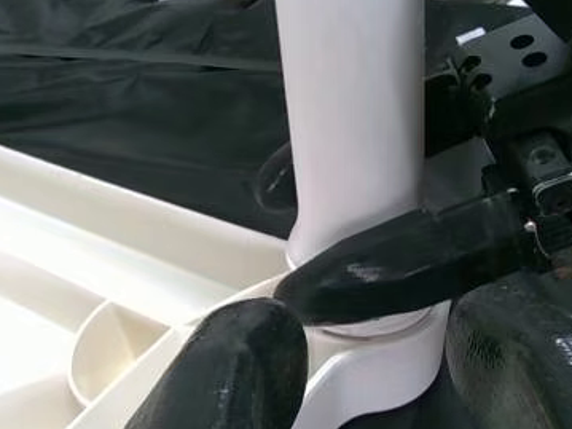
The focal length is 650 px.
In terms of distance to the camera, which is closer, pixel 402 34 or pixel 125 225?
pixel 402 34

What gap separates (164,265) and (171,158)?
10.1cm

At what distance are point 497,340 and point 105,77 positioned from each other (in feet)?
1.363

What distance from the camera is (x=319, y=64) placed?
0.166 m

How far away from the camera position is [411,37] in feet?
0.538

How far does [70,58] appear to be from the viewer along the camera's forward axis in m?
0.479

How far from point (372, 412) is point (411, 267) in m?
0.086

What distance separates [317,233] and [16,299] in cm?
14.4

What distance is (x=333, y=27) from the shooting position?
0.160 metres

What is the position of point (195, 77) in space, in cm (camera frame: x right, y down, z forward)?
(-5.9, -9.0, 44.0)

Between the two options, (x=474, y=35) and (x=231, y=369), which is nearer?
(x=231, y=369)

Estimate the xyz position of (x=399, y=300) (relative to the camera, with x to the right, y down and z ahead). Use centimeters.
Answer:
(2.8, 2.1, 15.6)

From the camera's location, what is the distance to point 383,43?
0.161 meters

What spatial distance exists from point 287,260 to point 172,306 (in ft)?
0.202

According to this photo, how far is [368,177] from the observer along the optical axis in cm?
17.7

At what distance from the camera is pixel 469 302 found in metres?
0.089

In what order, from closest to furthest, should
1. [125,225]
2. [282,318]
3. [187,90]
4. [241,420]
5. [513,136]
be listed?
1. [241,420]
2. [282,318]
3. [513,136]
4. [125,225]
5. [187,90]

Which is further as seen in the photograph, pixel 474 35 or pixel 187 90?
pixel 187 90

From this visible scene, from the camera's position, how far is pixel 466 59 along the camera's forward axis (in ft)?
0.590

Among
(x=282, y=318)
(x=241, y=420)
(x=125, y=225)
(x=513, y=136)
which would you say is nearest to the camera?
(x=241, y=420)

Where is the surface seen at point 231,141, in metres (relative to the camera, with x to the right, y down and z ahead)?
(-0.030, -0.040, 0.367)

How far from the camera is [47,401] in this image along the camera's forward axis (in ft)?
0.672

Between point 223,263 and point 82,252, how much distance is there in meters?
0.074
